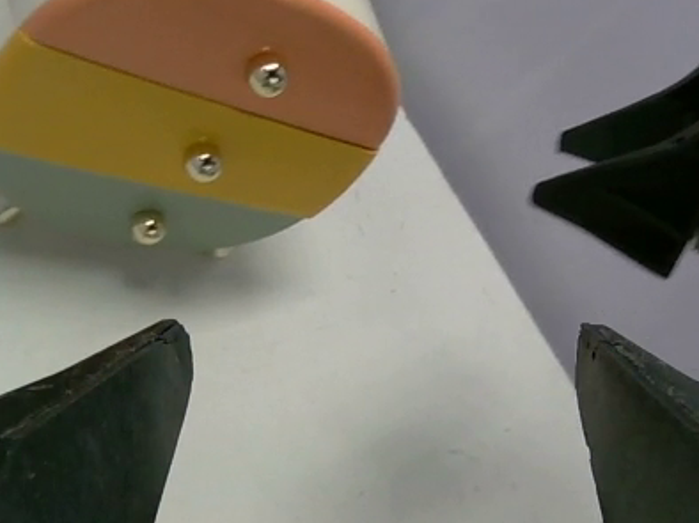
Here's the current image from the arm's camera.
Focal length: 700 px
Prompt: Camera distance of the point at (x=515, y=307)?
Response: 79.0 centimeters

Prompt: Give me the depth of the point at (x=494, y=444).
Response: 64.9 centimeters

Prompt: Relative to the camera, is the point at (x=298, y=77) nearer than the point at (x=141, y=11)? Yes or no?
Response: no

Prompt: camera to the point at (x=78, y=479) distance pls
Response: 10.4 centimeters

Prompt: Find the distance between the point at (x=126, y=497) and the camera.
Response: 12.0 centimeters

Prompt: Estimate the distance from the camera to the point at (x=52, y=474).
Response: 9.6 centimeters

